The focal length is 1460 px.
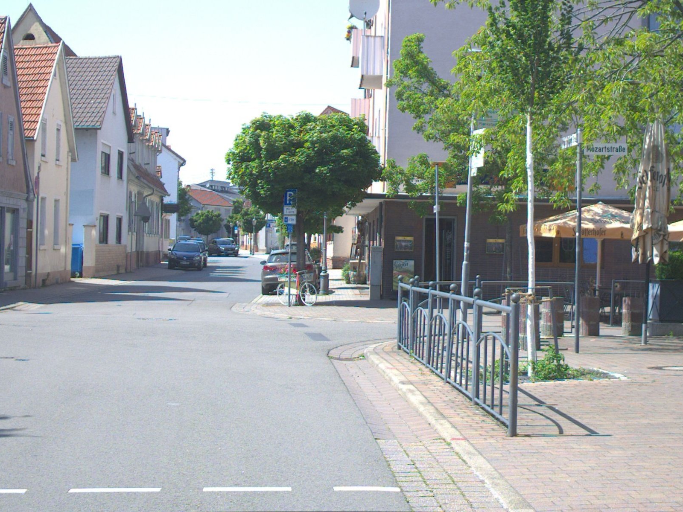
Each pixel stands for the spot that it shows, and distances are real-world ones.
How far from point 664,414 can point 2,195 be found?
2935 cm

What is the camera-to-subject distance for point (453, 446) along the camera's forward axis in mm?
10629

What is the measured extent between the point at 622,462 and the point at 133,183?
181ft

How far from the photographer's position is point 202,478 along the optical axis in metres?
9.14

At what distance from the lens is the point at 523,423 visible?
10.6 meters

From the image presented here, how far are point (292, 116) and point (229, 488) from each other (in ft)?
99.8

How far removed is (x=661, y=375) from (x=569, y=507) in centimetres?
789

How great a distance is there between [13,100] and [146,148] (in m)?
32.7

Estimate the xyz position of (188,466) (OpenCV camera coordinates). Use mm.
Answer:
(-993, 1367, 9520)

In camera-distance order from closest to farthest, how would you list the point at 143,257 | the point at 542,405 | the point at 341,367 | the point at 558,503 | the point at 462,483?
the point at 558,503, the point at 462,483, the point at 542,405, the point at 341,367, the point at 143,257

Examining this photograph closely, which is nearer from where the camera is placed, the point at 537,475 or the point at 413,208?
the point at 537,475

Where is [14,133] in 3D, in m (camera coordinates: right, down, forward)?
(-8.93, -3.31, 39.78)

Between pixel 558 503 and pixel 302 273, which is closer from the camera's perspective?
pixel 558 503

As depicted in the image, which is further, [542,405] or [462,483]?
[542,405]

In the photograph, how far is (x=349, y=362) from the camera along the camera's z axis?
19562 mm

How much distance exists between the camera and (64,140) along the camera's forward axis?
47.6 m

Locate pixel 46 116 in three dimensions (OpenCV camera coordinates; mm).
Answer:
(-9106, -4271, 44974)

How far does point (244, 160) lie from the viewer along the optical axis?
3848cm

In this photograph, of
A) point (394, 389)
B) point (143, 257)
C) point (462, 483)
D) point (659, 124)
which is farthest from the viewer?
point (143, 257)

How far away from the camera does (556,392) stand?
1402cm

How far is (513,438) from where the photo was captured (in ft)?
35.4

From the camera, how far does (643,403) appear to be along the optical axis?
1299 centimetres

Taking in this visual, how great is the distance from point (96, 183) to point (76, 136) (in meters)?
7.99
